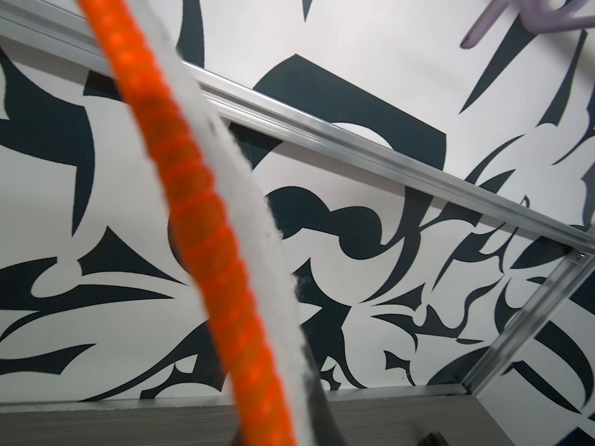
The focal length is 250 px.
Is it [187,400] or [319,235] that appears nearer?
[319,235]

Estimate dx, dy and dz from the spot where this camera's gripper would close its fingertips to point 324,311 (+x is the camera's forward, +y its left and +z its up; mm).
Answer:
(326, -50, -90)

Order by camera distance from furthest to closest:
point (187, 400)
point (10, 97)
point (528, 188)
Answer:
point (528, 188)
point (187, 400)
point (10, 97)

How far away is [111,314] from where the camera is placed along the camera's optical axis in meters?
0.297

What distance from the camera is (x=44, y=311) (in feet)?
0.879

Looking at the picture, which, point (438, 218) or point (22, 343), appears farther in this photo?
point (438, 218)

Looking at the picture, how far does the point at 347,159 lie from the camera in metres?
0.279

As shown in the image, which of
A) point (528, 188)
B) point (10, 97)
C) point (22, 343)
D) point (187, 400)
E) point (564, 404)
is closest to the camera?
point (10, 97)

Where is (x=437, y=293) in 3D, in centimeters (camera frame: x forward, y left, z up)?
(50.3, -26.7, -12.6)

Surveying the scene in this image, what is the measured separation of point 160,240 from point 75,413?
9.24 inches

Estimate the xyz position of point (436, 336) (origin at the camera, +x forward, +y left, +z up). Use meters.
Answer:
(0.567, -0.297, -0.229)

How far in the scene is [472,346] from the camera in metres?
0.637

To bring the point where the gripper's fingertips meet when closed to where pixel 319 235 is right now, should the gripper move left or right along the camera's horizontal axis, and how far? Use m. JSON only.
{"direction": "right", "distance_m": 0.036}

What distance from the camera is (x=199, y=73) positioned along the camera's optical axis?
0.203 metres

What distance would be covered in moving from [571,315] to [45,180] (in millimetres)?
929

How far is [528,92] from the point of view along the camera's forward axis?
1.152ft

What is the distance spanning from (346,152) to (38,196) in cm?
31.2

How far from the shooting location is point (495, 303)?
585 millimetres

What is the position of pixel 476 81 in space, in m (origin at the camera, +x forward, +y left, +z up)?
(0.319, -0.221, 0.166)

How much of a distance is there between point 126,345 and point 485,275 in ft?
2.091

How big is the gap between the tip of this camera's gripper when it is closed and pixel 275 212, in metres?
0.228

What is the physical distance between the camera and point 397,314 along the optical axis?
49.0 centimetres

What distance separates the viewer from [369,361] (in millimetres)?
521

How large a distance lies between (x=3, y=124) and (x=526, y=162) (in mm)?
648

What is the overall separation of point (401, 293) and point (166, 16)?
19.31 inches

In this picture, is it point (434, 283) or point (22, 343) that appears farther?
point (434, 283)

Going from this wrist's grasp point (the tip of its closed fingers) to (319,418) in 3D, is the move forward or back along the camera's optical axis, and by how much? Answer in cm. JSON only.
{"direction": "back", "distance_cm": 3.6}
